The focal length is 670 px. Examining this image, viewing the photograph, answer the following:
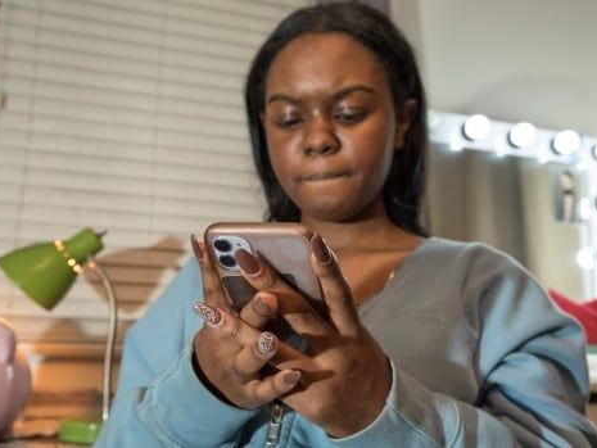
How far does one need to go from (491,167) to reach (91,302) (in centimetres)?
100

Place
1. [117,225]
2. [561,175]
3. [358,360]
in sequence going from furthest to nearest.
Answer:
[561,175], [117,225], [358,360]

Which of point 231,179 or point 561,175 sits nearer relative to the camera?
point 231,179

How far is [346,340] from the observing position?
0.43 metres

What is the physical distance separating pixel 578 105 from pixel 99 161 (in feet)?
4.26

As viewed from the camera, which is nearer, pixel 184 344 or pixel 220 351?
pixel 220 351

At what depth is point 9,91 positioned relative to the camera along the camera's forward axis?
134 centimetres

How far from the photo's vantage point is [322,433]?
50 cm

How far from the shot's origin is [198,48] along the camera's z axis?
1.52 metres

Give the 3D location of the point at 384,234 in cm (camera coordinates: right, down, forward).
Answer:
(9, 1, 72)

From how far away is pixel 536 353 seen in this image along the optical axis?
603 mm

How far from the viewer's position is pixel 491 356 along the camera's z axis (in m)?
0.60

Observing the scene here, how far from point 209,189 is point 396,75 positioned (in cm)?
83

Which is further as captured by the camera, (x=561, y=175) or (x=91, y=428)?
(x=561, y=175)

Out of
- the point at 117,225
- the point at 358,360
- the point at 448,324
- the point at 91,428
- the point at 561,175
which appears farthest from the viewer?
the point at 561,175

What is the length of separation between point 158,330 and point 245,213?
0.85m

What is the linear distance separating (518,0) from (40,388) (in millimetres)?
1536

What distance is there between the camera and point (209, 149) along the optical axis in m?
1.49

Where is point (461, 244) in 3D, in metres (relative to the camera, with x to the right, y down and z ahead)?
(0.16, 0.02, 0.68)

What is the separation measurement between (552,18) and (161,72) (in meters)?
1.12

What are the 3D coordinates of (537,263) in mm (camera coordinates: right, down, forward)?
(599, 100, 1697)

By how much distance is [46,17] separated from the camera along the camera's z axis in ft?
4.56

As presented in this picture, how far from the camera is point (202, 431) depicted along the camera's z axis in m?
0.50
